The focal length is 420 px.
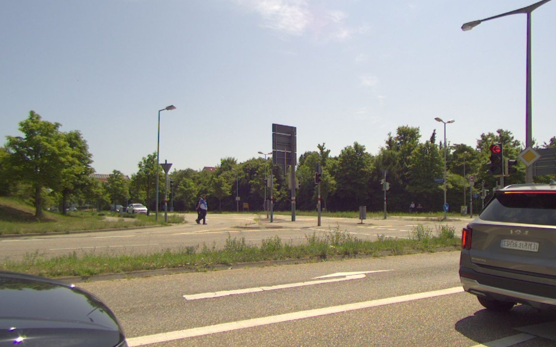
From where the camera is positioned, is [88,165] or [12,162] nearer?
[12,162]

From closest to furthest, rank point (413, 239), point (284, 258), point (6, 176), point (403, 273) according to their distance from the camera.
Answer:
1. point (403, 273)
2. point (284, 258)
3. point (413, 239)
4. point (6, 176)

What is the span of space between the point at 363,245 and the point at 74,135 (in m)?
34.3

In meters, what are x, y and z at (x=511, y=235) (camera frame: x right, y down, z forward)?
(2.67, 0.68, 4.80)

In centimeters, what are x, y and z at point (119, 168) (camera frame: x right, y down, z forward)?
(-1999, -61, 5229)

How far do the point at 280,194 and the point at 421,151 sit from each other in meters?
24.3

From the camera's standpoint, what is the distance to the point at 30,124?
27401 mm

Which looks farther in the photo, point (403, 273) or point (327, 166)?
point (327, 166)

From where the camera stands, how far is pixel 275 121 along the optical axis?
98.6ft

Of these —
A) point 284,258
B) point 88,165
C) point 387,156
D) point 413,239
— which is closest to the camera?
point 284,258

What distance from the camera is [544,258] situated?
440cm

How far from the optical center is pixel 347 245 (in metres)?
11.0

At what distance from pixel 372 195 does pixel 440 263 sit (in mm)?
52630

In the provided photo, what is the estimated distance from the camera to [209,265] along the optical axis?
8.57 metres

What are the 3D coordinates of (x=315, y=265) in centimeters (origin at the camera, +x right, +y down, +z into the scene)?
(83, 192, 900)

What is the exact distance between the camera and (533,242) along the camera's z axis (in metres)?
4.49

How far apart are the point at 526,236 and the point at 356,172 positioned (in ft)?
187

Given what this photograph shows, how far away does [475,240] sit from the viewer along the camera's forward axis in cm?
504

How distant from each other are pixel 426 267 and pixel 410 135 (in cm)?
6324

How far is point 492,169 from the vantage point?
51.7 feet

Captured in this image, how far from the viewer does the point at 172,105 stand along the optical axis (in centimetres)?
2715

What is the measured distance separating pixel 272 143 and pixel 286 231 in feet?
44.0

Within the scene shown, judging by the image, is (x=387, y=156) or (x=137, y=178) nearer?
(x=137, y=178)
